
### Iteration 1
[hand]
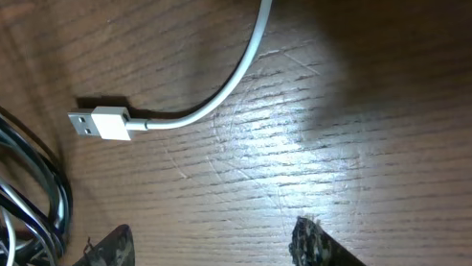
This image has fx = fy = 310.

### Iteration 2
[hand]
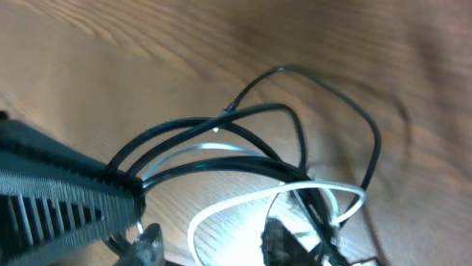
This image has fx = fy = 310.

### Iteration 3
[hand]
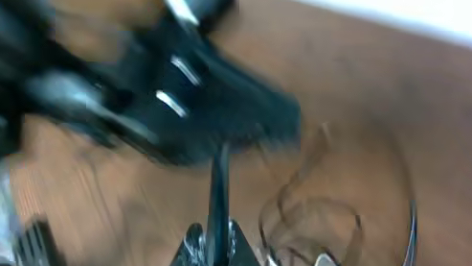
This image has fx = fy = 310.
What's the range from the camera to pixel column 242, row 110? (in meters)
0.167

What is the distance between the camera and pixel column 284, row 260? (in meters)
0.422

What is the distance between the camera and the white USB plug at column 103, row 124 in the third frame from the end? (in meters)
0.122

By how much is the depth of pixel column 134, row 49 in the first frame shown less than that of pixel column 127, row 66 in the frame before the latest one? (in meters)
0.316

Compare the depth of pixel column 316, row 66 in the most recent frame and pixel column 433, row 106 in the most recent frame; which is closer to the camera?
pixel column 433, row 106 in the most recent frame

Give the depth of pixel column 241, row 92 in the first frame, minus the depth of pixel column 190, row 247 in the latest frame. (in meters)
0.024

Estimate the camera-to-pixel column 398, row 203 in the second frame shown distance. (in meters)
0.260

